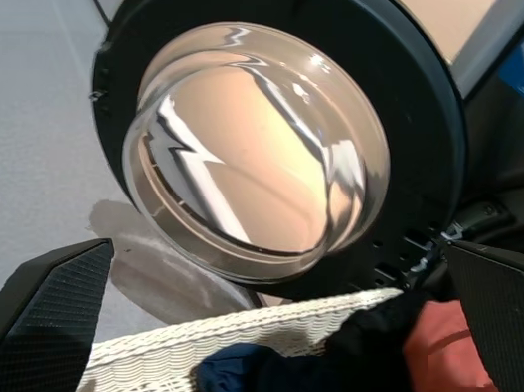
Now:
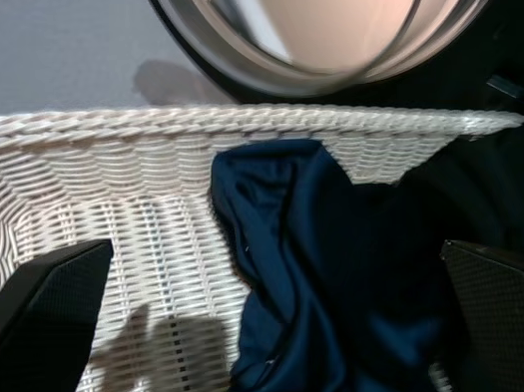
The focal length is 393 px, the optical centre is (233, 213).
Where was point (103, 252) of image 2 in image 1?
on the gripper
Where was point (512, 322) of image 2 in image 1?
on the gripper
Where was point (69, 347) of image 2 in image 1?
on the gripper
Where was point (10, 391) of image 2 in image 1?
on the gripper
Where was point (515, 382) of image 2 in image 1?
on the gripper
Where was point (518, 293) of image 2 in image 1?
on the gripper
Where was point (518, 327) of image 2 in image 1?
on the gripper
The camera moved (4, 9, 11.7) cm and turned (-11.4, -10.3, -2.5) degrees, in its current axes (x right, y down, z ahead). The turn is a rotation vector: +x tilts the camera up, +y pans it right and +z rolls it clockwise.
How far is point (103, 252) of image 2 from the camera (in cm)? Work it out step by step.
Match in image 1: it moves with the camera, so can't triangulate
Depth by eye ≈ 10.2 cm
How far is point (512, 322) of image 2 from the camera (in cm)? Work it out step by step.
Match in image 1: it moves with the camera, so can't triangulate
Depth by eye ≈ 8.0 cm
